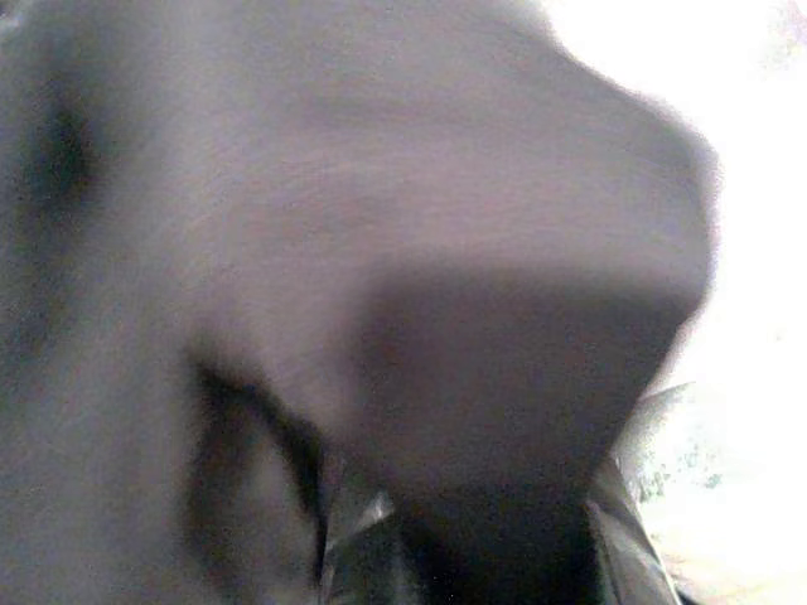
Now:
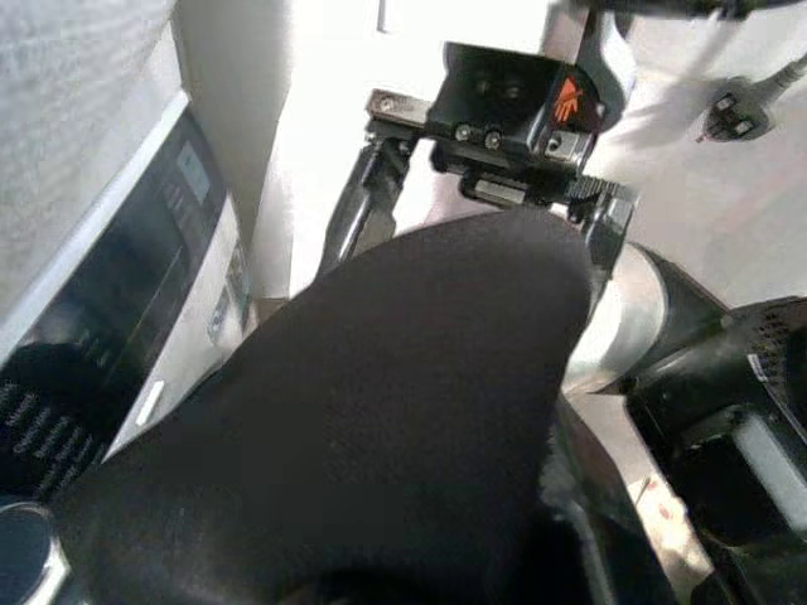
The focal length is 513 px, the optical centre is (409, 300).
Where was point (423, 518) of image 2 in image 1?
moved
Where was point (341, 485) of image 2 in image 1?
moved
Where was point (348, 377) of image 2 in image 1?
moved
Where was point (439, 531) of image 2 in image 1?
moved
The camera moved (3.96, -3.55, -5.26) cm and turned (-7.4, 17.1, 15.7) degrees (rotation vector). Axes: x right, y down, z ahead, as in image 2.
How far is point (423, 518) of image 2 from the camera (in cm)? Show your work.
In image 1: it moved, so can't triangulate
Depth by eye ≈ 6.2 cm
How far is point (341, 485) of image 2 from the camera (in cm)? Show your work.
In image 1: it moved, so can't triangulate
Depth by eye ≈ 6.3 cm
